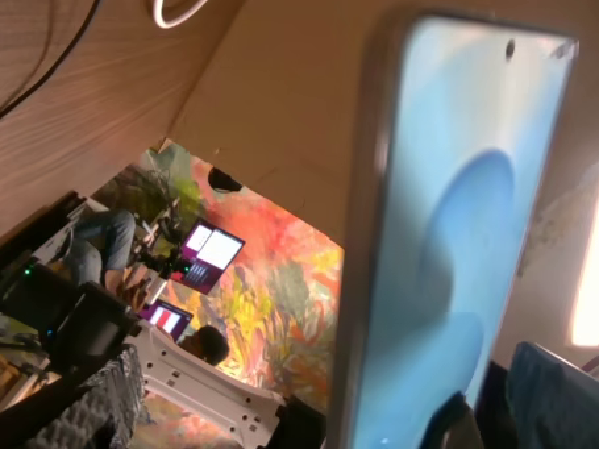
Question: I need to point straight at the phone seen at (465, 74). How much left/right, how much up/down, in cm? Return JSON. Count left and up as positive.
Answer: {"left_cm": -2.7, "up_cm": 6.1}

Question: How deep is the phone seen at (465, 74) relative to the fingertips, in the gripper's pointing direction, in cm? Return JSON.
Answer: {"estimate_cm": 1.2}

